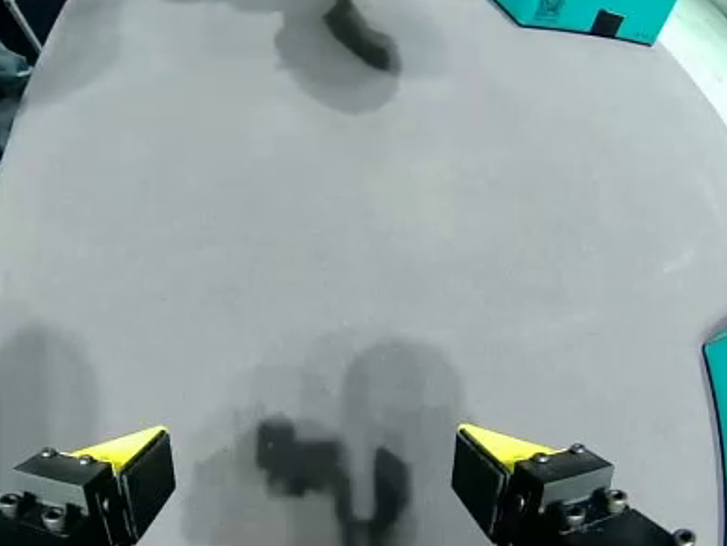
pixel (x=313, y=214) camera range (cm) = 27.1
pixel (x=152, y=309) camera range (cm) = 23.7
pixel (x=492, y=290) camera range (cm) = 25.7
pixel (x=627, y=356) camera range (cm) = 24.4
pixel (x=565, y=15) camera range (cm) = 37.4
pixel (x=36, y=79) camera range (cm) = 33.7
